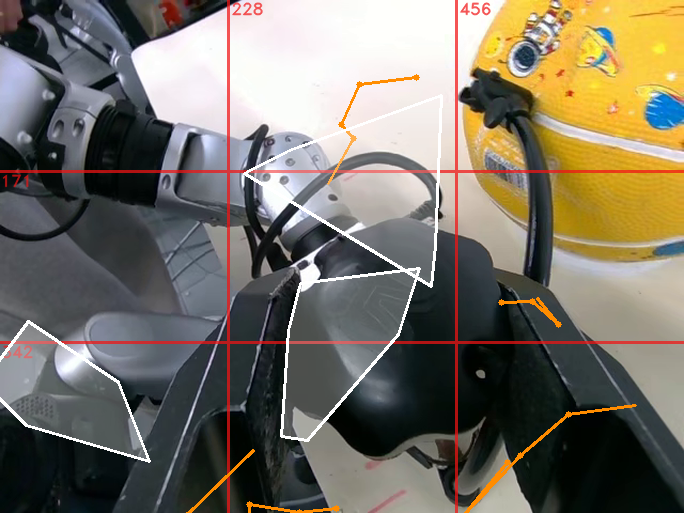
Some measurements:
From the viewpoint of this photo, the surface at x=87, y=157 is 23.9 cm away.
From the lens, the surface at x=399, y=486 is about 22.7 cm away.
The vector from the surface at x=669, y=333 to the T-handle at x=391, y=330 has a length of 23.6 cm.
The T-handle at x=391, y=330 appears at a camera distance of 7.4 cm.
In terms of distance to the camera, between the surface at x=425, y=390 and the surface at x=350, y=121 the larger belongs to the surface at x=350, y=121.
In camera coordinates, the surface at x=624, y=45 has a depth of 16.5 cm.
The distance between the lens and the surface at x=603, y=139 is 17.8 cm.
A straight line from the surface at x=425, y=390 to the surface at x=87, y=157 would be 24.7 cm long.
